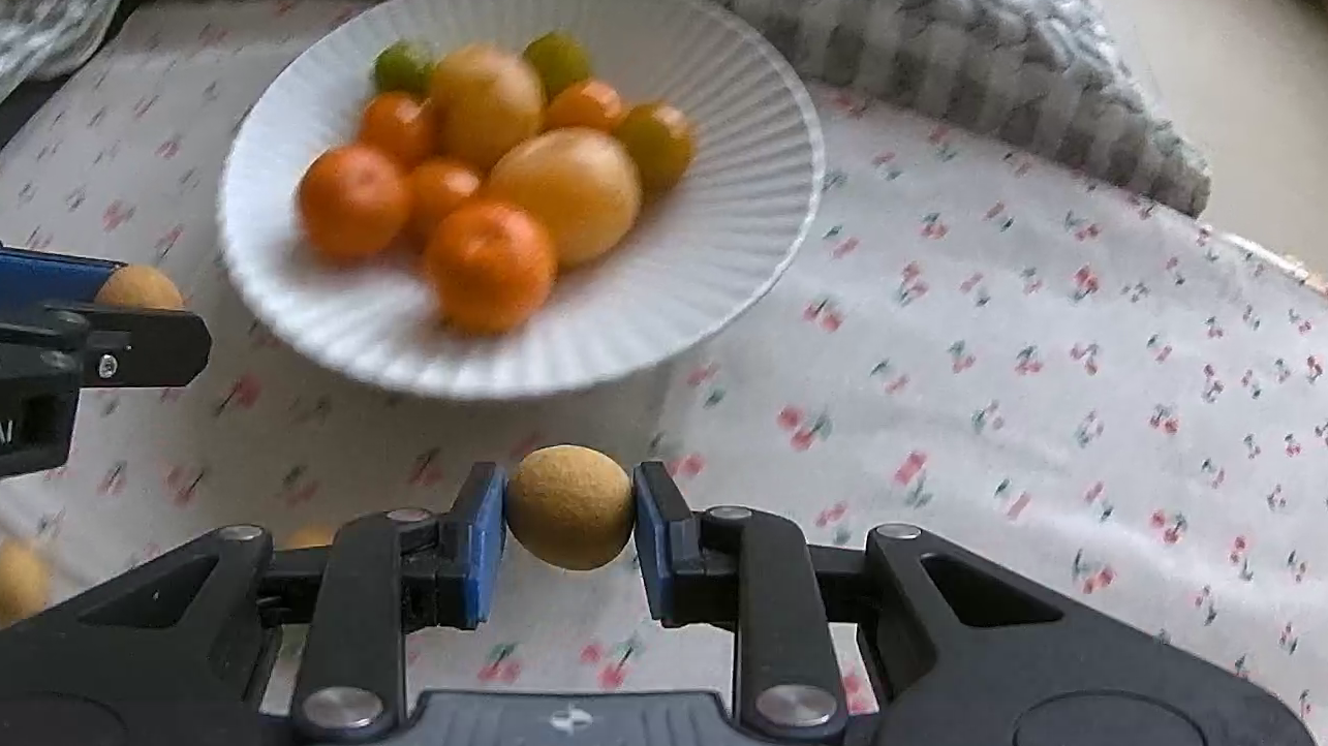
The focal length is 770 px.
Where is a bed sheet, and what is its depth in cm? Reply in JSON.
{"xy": [1091, 428], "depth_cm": 23.6}
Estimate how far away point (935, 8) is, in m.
0.301
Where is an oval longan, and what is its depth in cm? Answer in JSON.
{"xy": [570, 504], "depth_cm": 13.3}
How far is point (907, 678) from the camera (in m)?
0.067
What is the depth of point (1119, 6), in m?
1.072
